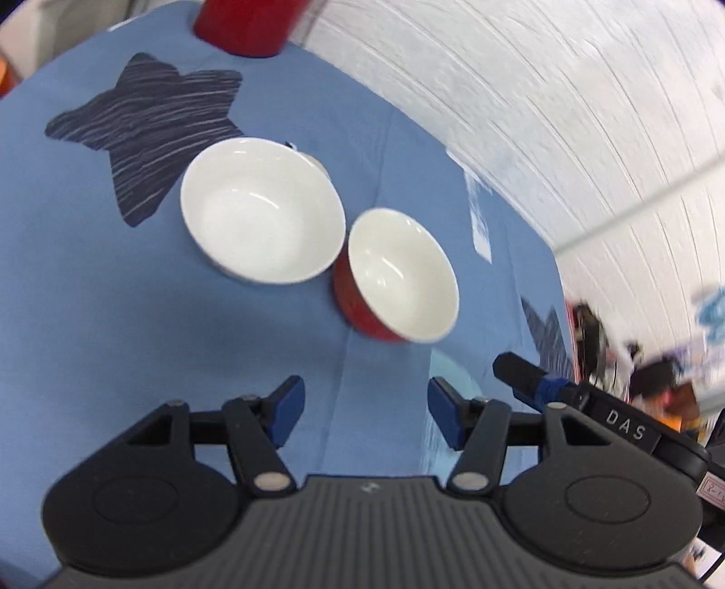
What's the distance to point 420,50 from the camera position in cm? 39.3
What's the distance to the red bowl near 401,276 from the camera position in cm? 29.8
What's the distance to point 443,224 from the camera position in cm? 41.7
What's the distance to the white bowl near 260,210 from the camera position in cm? 23.9
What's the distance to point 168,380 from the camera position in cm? 17.1
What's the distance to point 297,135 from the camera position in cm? 31.7
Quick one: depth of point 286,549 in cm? 4.1
